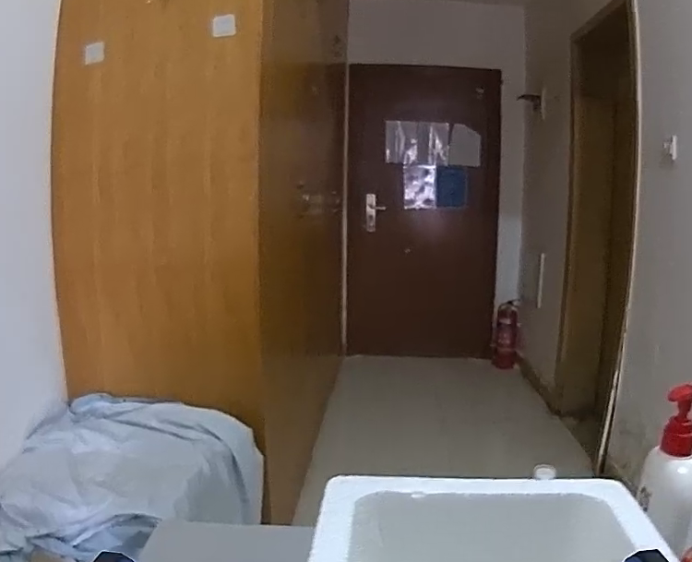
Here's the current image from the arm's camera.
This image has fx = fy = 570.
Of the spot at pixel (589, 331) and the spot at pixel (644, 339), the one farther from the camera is the spot at pixel (589, 331).
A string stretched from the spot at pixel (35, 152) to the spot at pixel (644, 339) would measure 2.05 m.
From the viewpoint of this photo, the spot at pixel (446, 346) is 3.94 m away.
